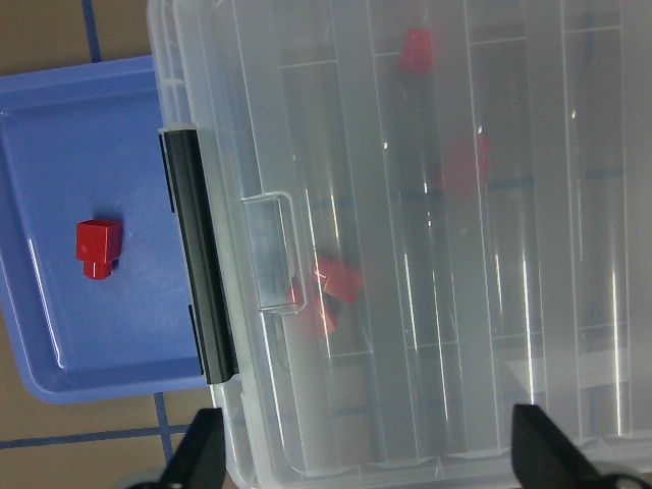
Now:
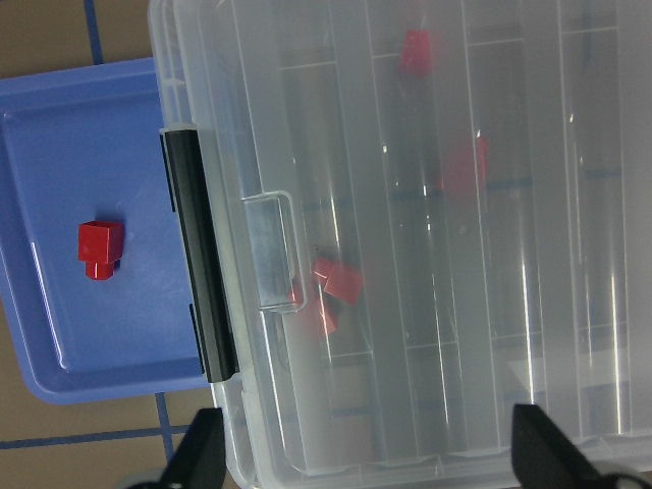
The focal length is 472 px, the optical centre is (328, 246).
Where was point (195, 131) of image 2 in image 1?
[194, 131]
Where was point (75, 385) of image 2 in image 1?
[74, 385]
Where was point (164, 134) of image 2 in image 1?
[163, 134]
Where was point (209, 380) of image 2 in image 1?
[208, 381]
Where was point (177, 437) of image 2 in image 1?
[176, 437]
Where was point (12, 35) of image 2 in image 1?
[9, 32]
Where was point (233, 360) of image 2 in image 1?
[233, 361]
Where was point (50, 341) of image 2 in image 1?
[48, 341]
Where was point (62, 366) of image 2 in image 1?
[60, 366]
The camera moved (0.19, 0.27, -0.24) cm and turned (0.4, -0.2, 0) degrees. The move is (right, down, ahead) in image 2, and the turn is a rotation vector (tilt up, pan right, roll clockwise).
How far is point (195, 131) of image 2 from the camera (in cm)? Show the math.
Same point in image 1: (194, 131)
Lens distortion: small
Corrected for the turn = (194, 131) rotated by (-0.4, 0.2, 0) degrees = (196, 135)
Disparity in y = 135 - 131 = 4 px, too small to triangulate
Estimated depth ≈ 31.4 cm
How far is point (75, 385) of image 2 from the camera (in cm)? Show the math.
Same point in image 1: (74, 385)
Lens distortion: small
Corrected for the turn = (74, 385) rotated by (-0.4, 0.2, 0) degrees = (76, 388)
Disparity in y = 388 - 385 = 3 px, too small to triangulate
Estimated depth ≈ 50.8 cm
